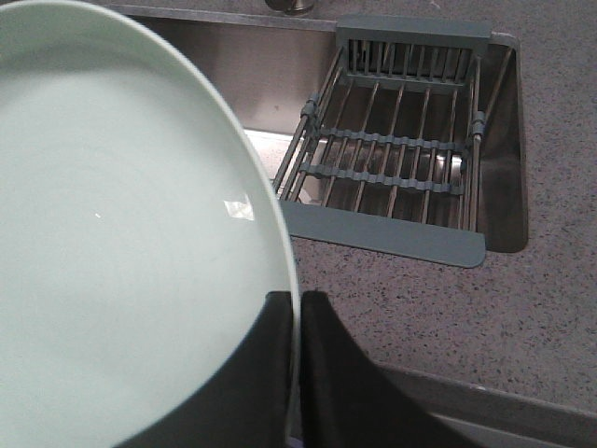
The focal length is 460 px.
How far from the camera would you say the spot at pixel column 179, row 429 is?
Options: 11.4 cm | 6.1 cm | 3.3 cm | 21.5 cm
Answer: 6.1 cm
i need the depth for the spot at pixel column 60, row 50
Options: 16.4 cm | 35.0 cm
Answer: 16.4 cm
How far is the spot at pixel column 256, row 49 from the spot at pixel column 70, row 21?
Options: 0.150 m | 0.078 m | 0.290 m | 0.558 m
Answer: 0.558 m
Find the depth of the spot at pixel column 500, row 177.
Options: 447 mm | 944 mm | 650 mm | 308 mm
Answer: 447 mm
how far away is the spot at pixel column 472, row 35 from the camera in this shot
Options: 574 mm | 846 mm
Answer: 574 mm
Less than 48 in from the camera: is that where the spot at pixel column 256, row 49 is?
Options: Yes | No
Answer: Yes
